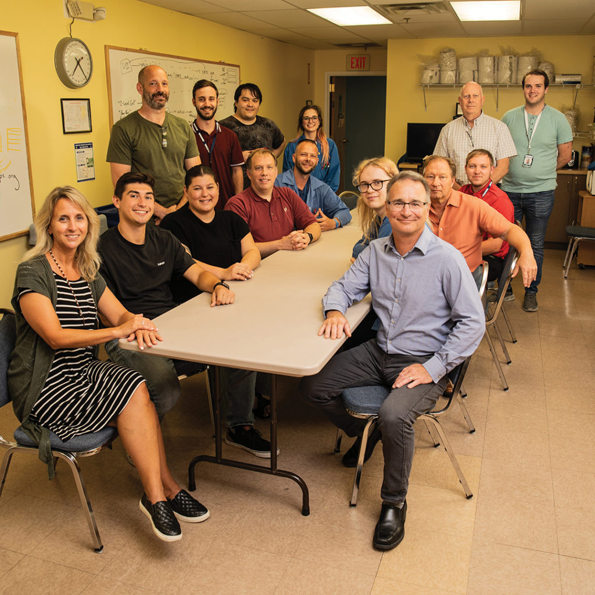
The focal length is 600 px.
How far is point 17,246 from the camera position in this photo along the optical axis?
3.99m

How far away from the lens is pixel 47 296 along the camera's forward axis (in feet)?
6.89

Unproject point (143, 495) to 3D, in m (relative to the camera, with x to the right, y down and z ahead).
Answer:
(-0.57, 0.74, 2.25)

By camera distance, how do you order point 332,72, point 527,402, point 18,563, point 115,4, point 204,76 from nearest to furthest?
point 18,563 < point 527,402 < point 115,4 < point 204,76 < point 332,72

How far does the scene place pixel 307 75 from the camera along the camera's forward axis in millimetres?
8984

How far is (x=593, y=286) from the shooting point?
5336 millimetres

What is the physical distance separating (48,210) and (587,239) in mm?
4976

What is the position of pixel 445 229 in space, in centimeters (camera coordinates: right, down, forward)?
(79, -36, 323)

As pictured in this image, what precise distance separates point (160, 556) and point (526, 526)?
4.36 feet

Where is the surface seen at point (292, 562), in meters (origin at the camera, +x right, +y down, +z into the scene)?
(-0.02, 0.91, 2.07)

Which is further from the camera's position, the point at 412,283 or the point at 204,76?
the point at 204,76

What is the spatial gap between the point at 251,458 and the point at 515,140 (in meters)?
3.57

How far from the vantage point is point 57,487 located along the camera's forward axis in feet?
8.23

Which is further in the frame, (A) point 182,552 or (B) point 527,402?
(B) point 527,402

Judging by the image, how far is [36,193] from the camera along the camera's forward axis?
13.3 feet

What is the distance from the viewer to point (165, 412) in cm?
242

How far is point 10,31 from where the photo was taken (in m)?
3.71

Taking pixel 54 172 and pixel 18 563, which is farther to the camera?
pixel 54 172

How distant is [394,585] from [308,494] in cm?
49

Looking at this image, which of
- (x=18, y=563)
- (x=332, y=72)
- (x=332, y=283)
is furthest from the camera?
(x=332, y=72)

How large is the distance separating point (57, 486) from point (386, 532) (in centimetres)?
137

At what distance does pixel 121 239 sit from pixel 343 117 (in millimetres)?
7958

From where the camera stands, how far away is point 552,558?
2.07 meters
